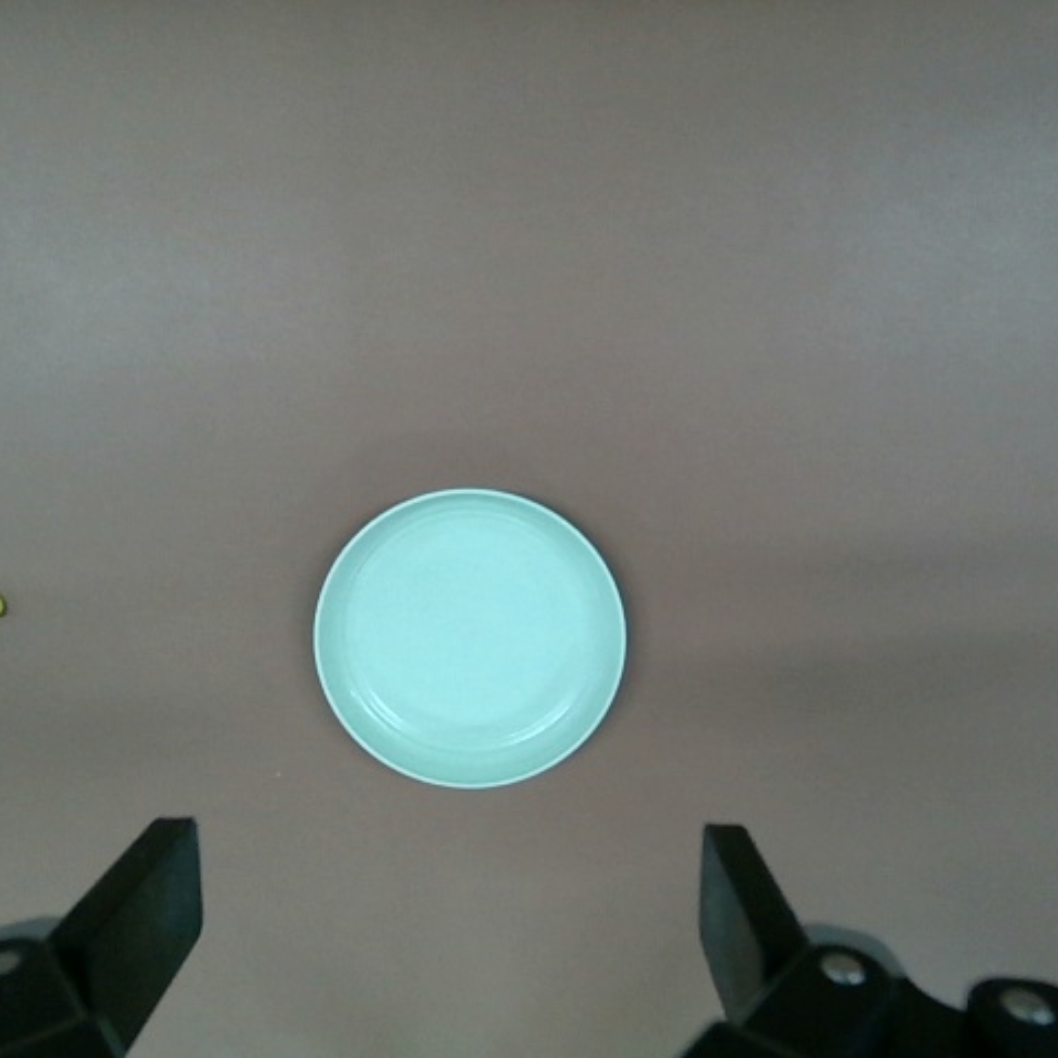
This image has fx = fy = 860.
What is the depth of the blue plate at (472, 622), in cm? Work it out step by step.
Actual size ~ 19.8 cm
Opposite edges: (316, 638), (624, 638)
Apparent size = 624 - 316 = 308 px
Depth = focal length * actual size / apparent size = 860 * 19.8 / 308 = 55.3 cm
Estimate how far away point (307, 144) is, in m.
0.513
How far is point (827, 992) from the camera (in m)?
0.100
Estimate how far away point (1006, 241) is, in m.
0.524
